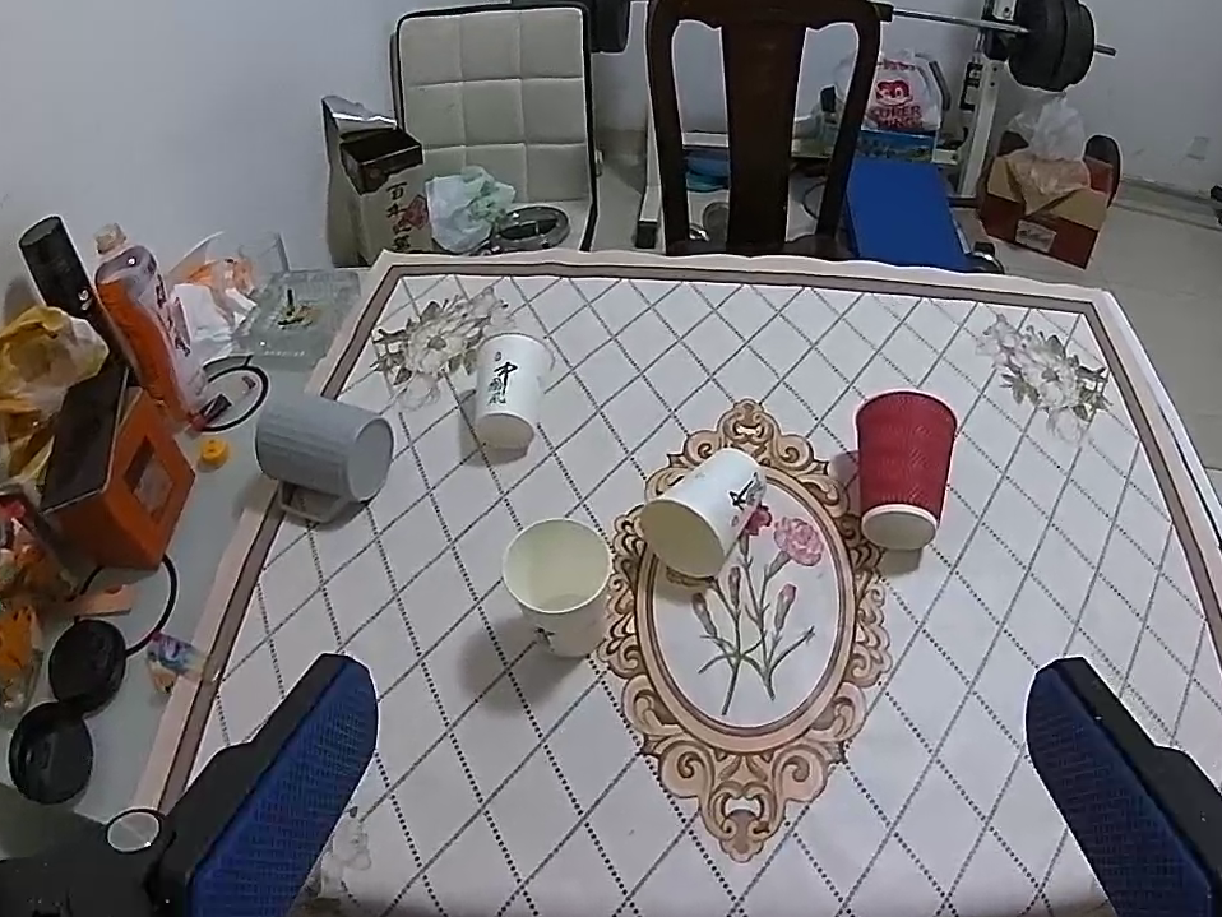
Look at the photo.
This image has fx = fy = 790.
Prompt: If the picture were mirrored vertically, on which side of the red cup at [907, 431] would the white paper cup at [694, 524] show up, left or right? Format: JSON
Response: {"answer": "left"}

Prompt: Sweeping the gripper from the image's left edge toward its right edge, which object does it meet first, the red cup at [907, 431] or the white paper cup at [694, 524]? Format: JSON
Response: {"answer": "the white paper cup"}

